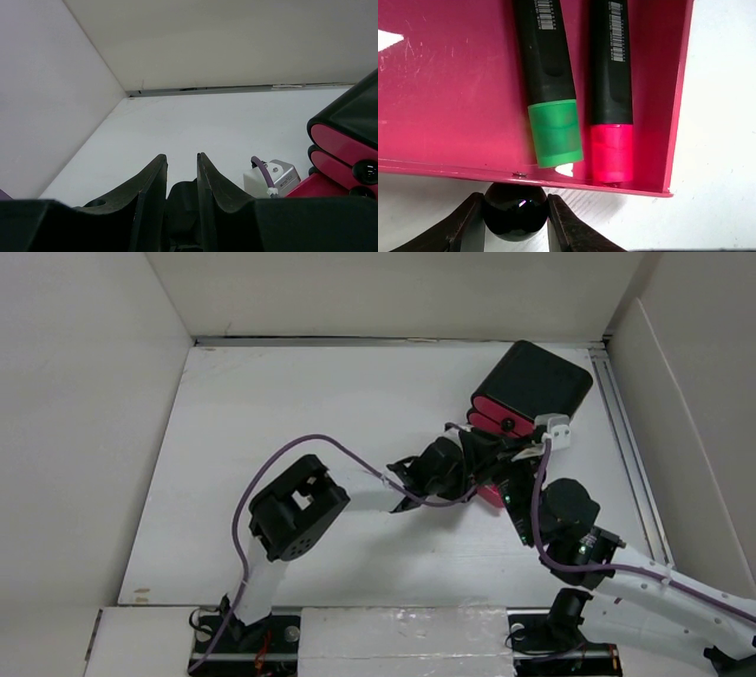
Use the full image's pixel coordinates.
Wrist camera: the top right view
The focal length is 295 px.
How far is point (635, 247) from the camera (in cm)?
20.2
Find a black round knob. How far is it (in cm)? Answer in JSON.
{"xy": [516, 214], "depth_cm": 12.5}
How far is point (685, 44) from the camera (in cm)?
16.2
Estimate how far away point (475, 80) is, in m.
0.149
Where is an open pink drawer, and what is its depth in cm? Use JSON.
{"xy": [438, 80], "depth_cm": 14.1}
